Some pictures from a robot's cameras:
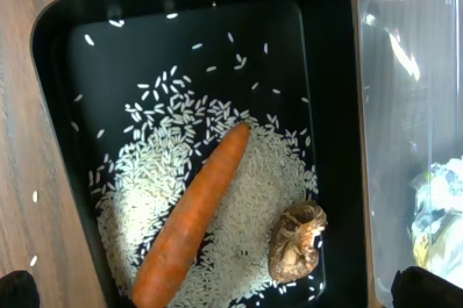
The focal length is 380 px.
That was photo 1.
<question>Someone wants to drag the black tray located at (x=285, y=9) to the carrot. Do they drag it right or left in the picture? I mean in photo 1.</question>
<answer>left</answer>
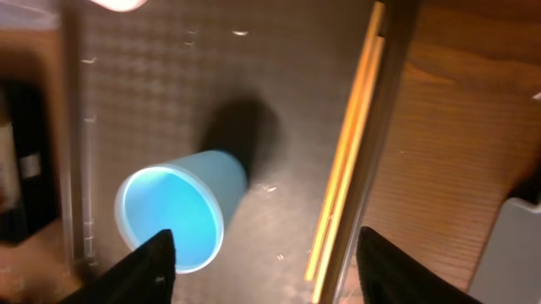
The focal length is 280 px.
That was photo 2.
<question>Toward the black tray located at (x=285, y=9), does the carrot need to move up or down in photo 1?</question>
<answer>up</answer>
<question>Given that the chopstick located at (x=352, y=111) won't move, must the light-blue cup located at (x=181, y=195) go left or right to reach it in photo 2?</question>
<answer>right</answer>
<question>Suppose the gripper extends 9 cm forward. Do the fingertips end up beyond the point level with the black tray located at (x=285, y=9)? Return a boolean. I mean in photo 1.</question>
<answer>false</answer>
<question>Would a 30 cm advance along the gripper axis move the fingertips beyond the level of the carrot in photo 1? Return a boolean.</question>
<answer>true</answer>
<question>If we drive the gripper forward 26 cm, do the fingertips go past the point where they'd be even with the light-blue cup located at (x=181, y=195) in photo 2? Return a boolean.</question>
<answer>true</answer>
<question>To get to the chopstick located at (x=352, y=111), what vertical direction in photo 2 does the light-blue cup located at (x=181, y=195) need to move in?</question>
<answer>up</answer>
